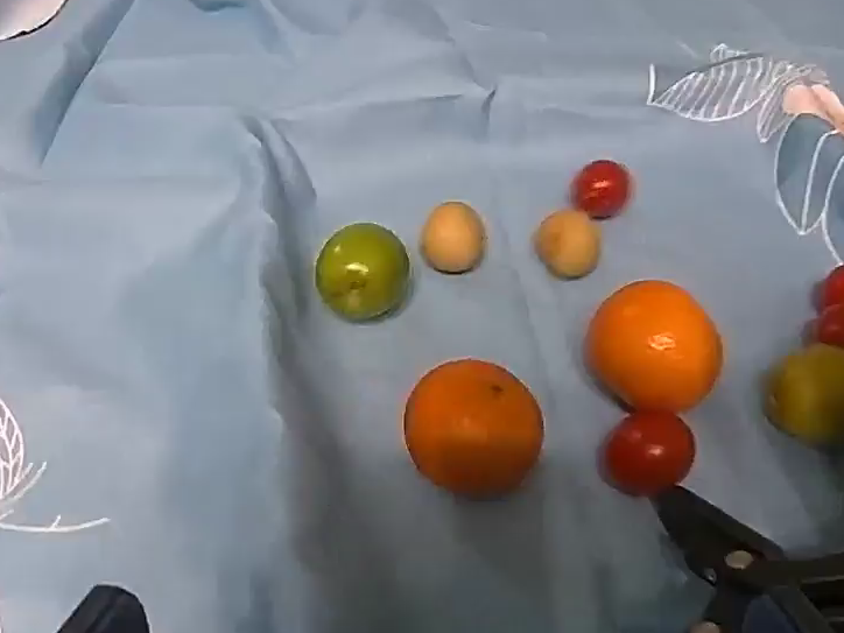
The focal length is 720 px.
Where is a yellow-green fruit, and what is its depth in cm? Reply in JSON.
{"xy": [824, 393], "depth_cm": 21.8}
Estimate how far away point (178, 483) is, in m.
0.216
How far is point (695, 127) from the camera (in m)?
0.335
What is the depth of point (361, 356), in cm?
25.3
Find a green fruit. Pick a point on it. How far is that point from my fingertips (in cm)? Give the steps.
Where the fingertips would meet: pixel (453, 576), depth ≈ 13.1 cm
Green fruit: pixel (365, 267), depth ≈ 24.5 cm
Forward = object depth - fingertip depth = 24.5 - 13.1 = 11.4 cm
Right of the fingertips ≈ -3.1 cm
Down from the fingertips ≈ -7.8 cm
Total distance = √(forward² + right² + down²) = √(11.4² + (-3.1)² + (-7.8)²) = 14.2 cm
